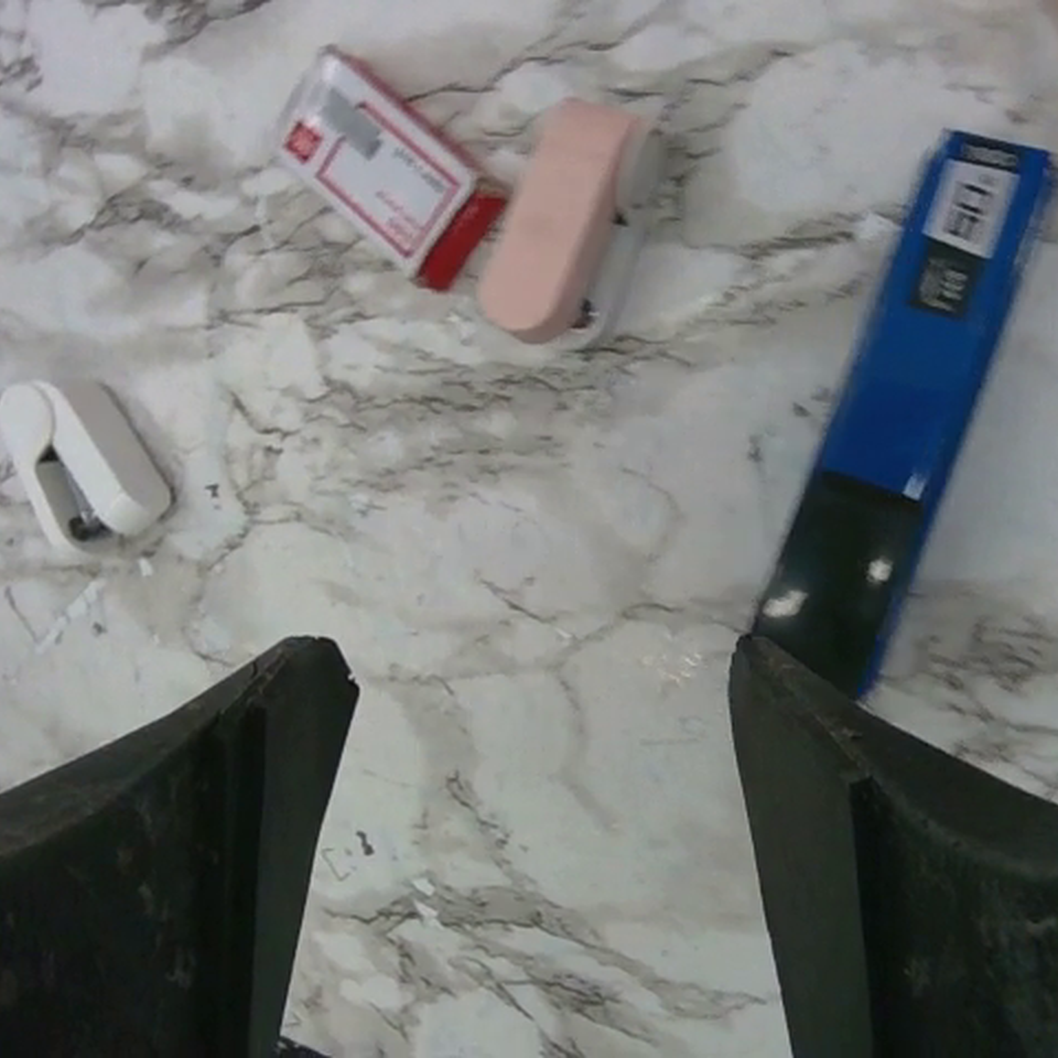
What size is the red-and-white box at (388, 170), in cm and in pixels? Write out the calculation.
Actual span ≈ 7.4 cm
Edge pixels: (296, 88), (475, 248)
Span in pixels = sqrt((475 - 296)^2 + (248 - 88)^2) = 240 px
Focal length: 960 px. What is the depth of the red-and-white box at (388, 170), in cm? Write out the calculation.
Depth = focal length * actual span / span in pixels = 960 * 7.4 / 240 = 29.6 cm
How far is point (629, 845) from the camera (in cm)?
30.1
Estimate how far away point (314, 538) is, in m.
0.33
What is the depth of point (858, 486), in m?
0.21
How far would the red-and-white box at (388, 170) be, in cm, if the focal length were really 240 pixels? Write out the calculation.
Depth = focal length * actual span / span in pixels = 240 * 7.4 / 240 = 7.4 cm
